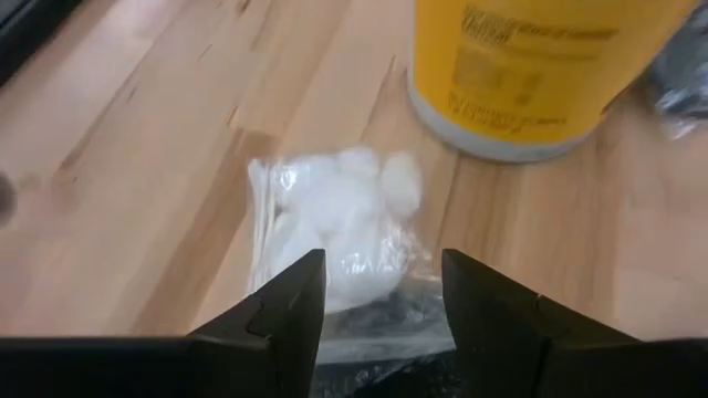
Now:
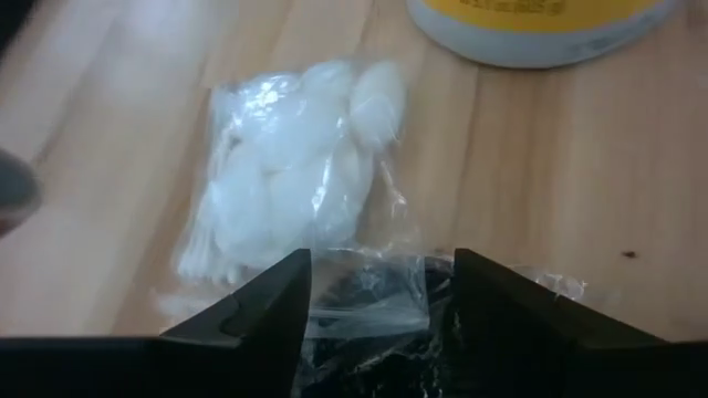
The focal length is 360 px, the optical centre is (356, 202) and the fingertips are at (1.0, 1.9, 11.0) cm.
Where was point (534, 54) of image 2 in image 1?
[499, 153]
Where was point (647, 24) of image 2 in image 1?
[570, 146]
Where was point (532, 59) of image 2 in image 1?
[497, 155]
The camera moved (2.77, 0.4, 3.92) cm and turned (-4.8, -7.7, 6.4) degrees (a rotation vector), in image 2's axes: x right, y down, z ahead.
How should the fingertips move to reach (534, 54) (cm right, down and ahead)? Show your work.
In image 1: (499, 153)
Lens distortion: small
With the camera's turn undone = (499, 153) rotated by (4.8, 7.7, -6.4) degrees = (553, 98)
Disparity in y = 98 − 54 = 44 px
Pixels from centre = 98 − 202 = -104 px
Depth = (focal length × move down − pixels from centre × move ahead) ÷ disparity = (360 × 0.4 − (-104) × 3.92) ÷ 44 = (144 − (-407.68)) ÷ 44 = 551.68 ÷ 44 = 12.5 cm
Right of the camera = (x − centre x) × depth ÷ focal length = (534 − 356) × 12.5 ÷ 360 = 6.2 cm
Down from the camera = (y − centre y) × depth ÷ focal length = (54 − 202) × 12.5 ÷ 360 = -5.1 cm
From the fingertips = (right, down, depth) − fingertips = (6.2, -5.1, 12.5) − (1.0, 1.9, 11.0) = (5.2, -7.0, 1.5) cm
Is that point where the fingertips would close? no
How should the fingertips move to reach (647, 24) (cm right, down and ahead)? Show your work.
In image 1: (570, 146)
Lens distortion: small
With the camera's turn undone = (570, 146) rotated by (4.8, 7.7, -6.4) degrees = (636, 78)
Disparity in y = 78 − 24 = 54 px
Pixels from centre = 78 − 202 = -124 px
Depth = (focal length × move down − pixels from centre × move ahead) ÷ disparity = (360 × 0.4 − (-124) × 3.92) ÷ 54 = (144 − (-486.08)) ÷ 54 = 630.08 ÷ 54 = 11.7 cm
Right of the camera ≈ 9.6 cm
Down from the camera ≈ -5.9 cm
From the fingertips = (right, down, depth) − fingertips = (9.6, -5.9, 11.7) − (1.0, 1.9, 11.0) = (8.6, -7.8, 0.7) cm
Is that point where the fingertips would close? no
